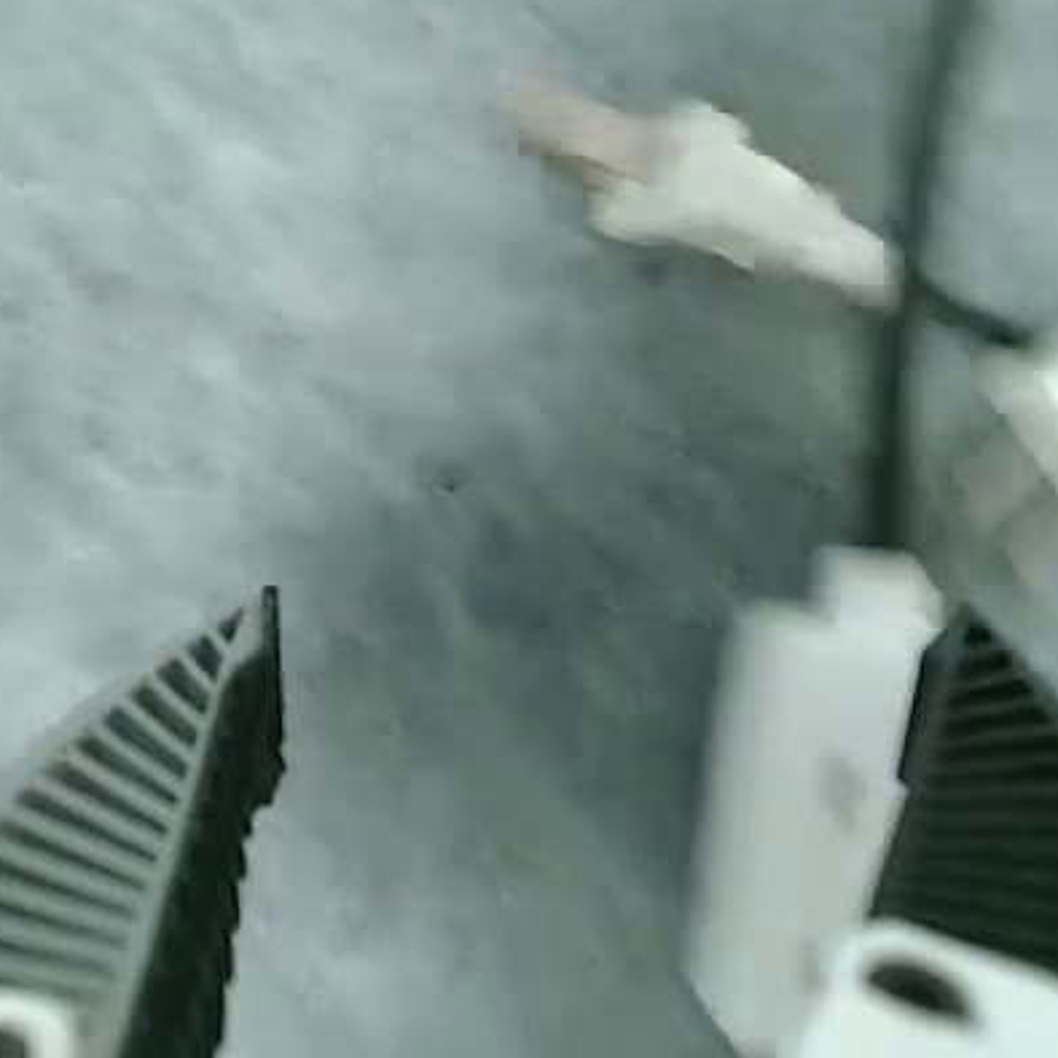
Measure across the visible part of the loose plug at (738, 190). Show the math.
Physical size: about 4.4 cm
Opposite edges: (519, 132), (861, 223)
Size in the image = sqrt((861 - 519)^2 + (223 - 132)^2) = 354 px
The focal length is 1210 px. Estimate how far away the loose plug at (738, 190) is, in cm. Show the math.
Depth = focal length * physical size / size in the image = 1210 * 4.4 / 354 = 15.0 cm
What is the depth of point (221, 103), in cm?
15.6
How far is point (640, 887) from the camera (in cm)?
15.0
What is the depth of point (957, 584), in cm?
15.7
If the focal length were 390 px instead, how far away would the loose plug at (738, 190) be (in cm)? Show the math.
Depth = focal length * physical size / size in the image = 390 * 4.4 / 354 = 4.8 cm
